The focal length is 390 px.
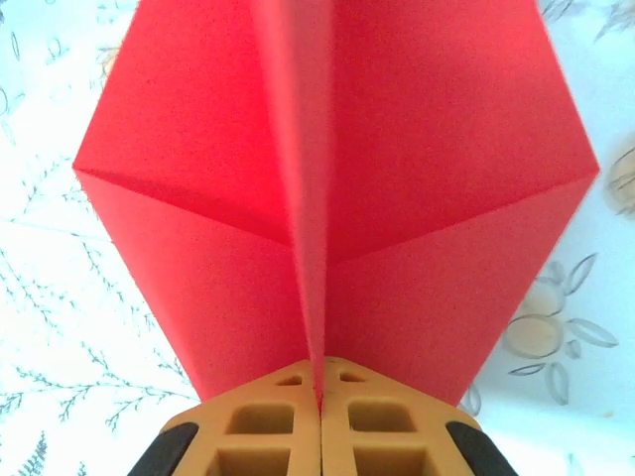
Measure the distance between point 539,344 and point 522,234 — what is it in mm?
32

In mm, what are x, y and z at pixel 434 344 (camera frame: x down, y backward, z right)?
(24, -87, 26)

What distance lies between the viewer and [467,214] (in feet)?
0.260

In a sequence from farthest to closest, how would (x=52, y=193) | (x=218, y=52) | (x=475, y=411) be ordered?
(x=52, y=193)
(x=475, y=411)
(x=218, y=52)

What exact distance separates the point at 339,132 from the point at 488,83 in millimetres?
32

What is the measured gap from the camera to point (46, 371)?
13.3cm

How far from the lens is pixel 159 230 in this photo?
0.078 meters

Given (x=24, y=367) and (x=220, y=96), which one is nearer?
(x=220, y=96)

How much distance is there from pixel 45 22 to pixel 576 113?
14.7 centimetres

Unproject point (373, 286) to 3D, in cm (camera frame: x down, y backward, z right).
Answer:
(1.0, -8.3, 1.2)

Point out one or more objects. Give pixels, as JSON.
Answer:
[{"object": "paper plane", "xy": [327, 178]}]

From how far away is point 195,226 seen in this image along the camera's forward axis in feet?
0.257

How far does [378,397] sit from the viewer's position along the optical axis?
0.239ft

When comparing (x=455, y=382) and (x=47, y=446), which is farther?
(x=47, y=446)

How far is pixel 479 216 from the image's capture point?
0.260ft

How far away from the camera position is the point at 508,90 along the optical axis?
78 mm

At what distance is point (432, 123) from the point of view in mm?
77

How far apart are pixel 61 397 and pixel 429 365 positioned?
0.409 feet
